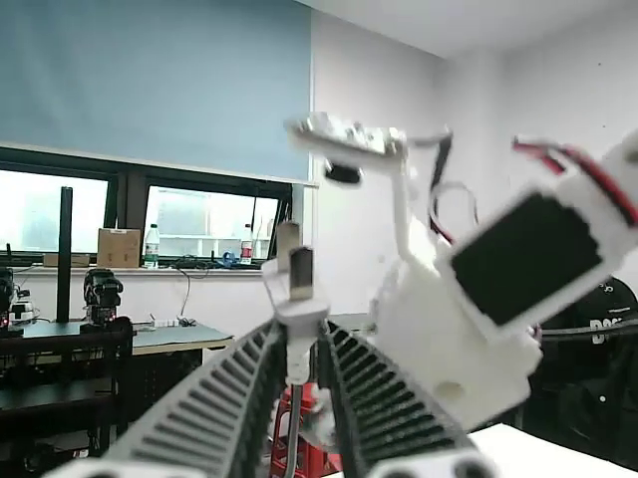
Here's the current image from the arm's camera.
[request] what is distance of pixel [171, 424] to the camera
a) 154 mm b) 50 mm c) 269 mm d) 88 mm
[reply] d
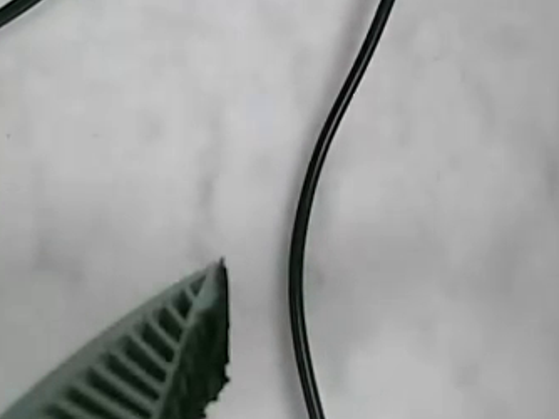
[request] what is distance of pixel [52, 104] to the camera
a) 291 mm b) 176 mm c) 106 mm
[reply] b
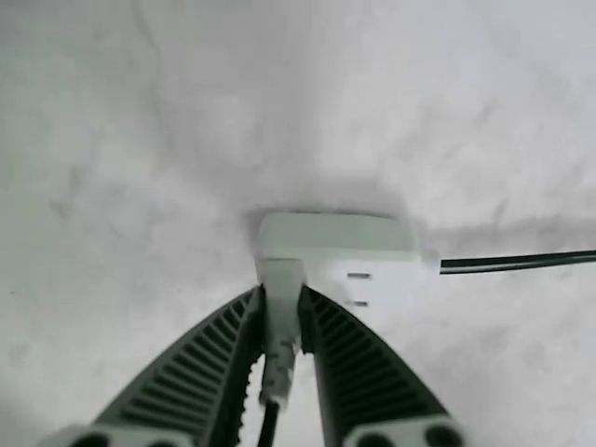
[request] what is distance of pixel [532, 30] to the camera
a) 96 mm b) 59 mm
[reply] a
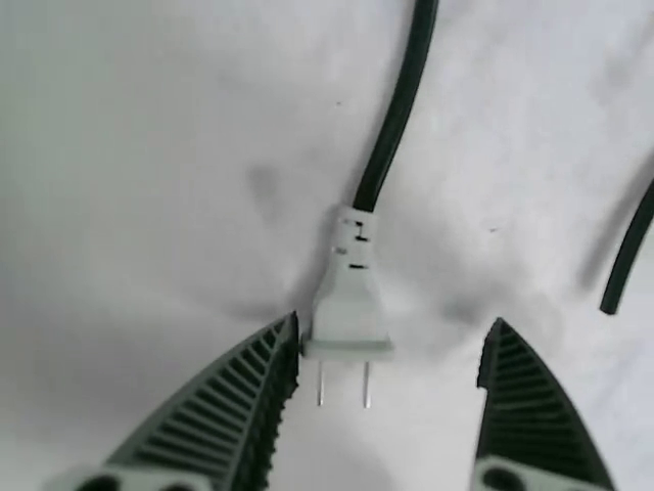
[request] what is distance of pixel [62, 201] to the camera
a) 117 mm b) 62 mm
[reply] a
